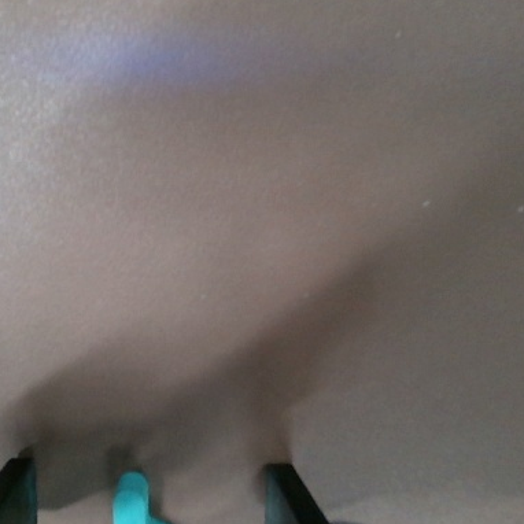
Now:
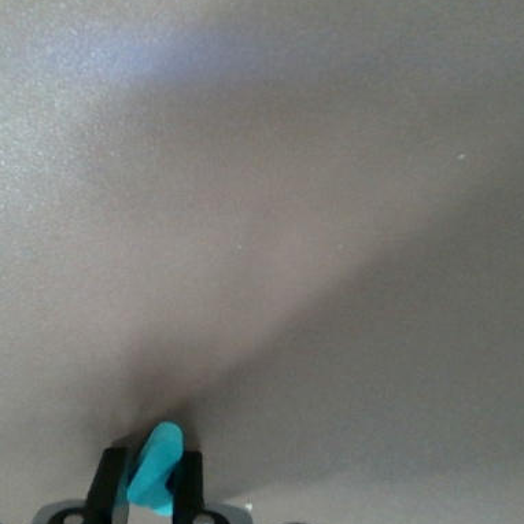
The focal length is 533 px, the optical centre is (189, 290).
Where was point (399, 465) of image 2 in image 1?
[374, 510]
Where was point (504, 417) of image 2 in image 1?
[478, 461]
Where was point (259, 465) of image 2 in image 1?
[232, 512]
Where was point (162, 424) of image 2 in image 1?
[131, 474]
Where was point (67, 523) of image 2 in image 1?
on the gripper
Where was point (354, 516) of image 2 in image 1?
out of view
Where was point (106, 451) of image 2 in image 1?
on the gripper
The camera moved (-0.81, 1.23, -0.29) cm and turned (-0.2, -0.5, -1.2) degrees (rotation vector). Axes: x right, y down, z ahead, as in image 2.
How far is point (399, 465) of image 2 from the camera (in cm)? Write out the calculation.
Same point in image 1: (374, 510)
Lens distortion: small
Corrected for the turn = (374, 510) rotated by (0.2, 0.5, 1.2) degrees = (374, 512)
Parallax in y = 512 − 465 = 47 px
Pixels from centre = 512 − 290 = 222 px
Depth = (focal length × move down − pixels from centre × move ahead) / parallax = (533 × 1.23 − 222 × (-0.29)) / 47 = (655.59 − (-64.38)) / 47 = 719.97 / 47 = 15.3 cm
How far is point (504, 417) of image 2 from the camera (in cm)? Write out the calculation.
Same point in image 1: (478, 461)
Lens distortion: small
Corrected for the turn = (478, 461) rotated by (0.2, 0.5, 1.2) degrees = (480, 466)
Parallax in y = 466 − 417 = 49 px
Pixels from centre = 466 − 290 = 176 px
Depth = (focal length × move down − pixels from centre × move ahead) / parallax = (533 × 1.23 − 176 × (-0.29)) / 49 = (655.59 − (-51.04)) / 49 = 706.63 / 49 = 14.4 cm
